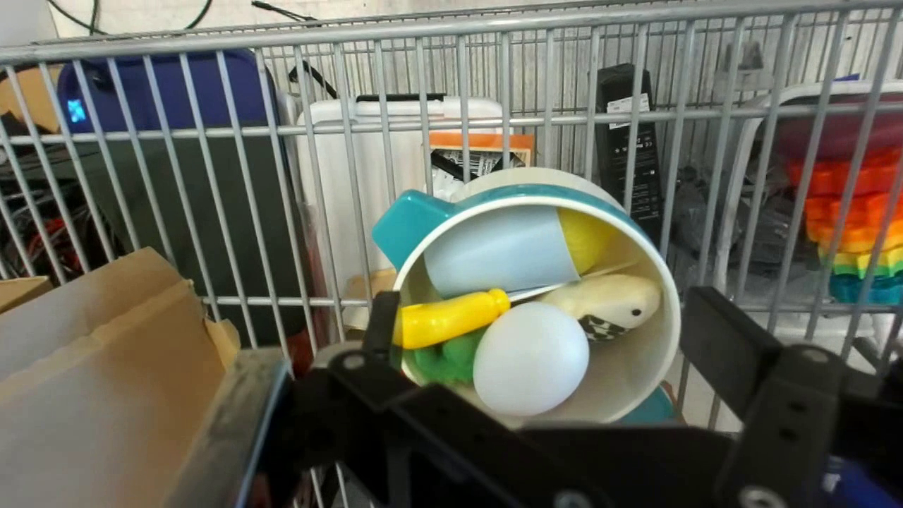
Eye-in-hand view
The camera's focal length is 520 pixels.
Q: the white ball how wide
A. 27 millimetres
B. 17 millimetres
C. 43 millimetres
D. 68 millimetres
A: C. 43 millimetres
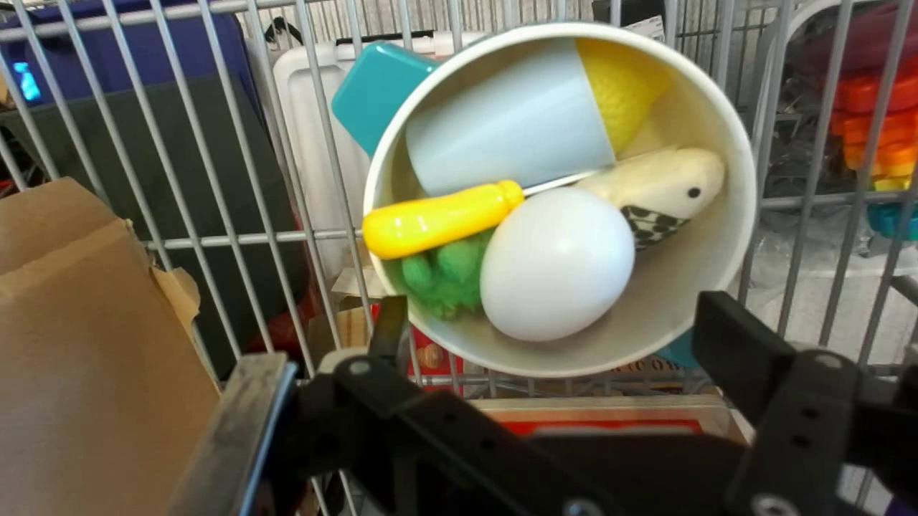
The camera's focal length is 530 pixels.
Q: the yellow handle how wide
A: 15 millimetres
